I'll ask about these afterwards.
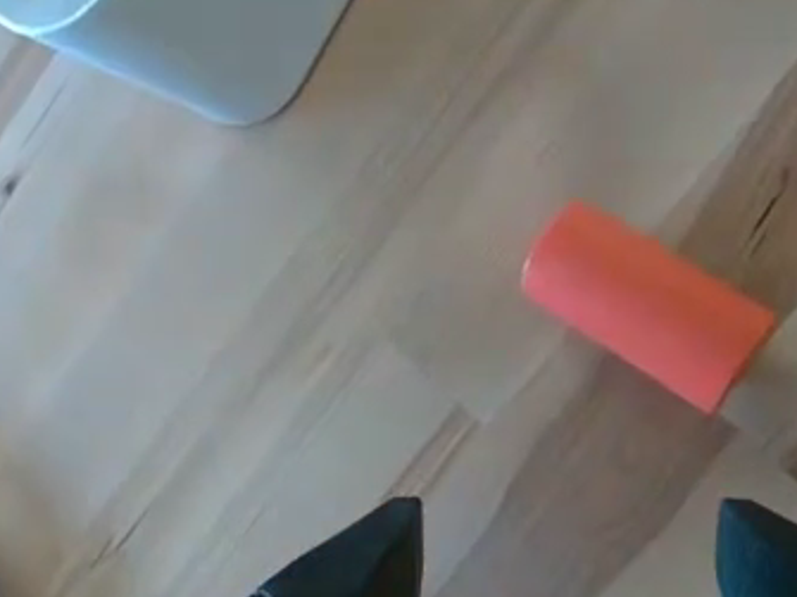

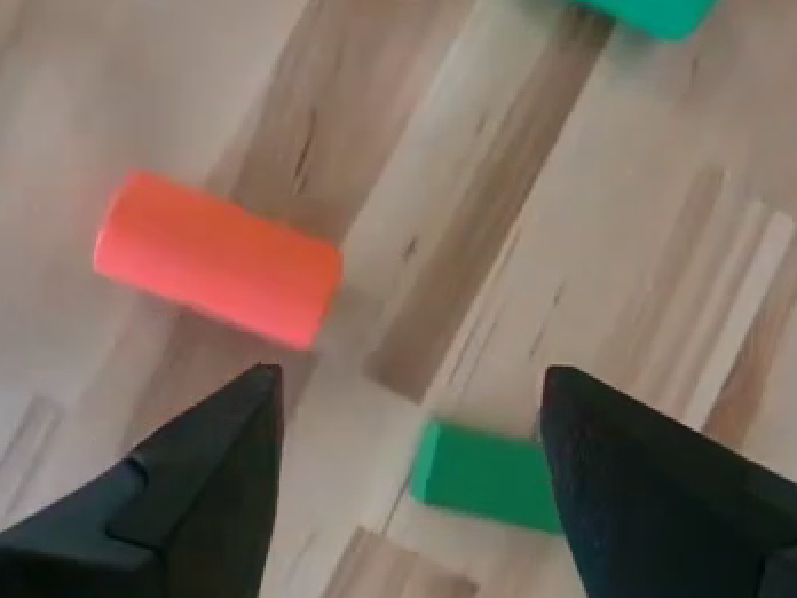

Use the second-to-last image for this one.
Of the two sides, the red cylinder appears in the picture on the right.
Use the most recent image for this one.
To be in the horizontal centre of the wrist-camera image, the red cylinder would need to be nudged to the right.
